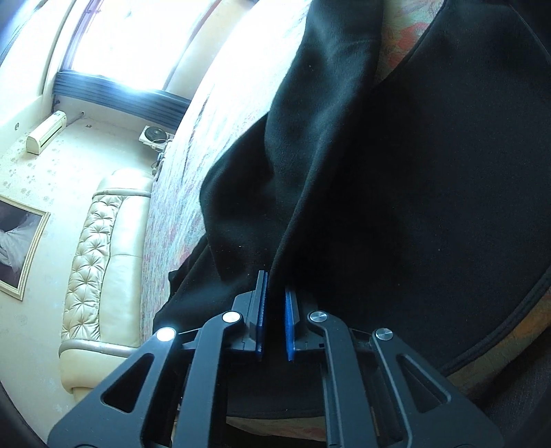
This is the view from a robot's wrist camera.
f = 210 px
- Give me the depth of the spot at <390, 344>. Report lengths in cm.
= 5.9
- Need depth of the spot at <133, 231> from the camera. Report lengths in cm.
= 131.8
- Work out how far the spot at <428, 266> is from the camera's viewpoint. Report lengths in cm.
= 8.2
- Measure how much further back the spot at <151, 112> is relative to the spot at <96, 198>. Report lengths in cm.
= 101.7
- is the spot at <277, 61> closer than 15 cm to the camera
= No
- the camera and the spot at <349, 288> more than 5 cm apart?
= Yes
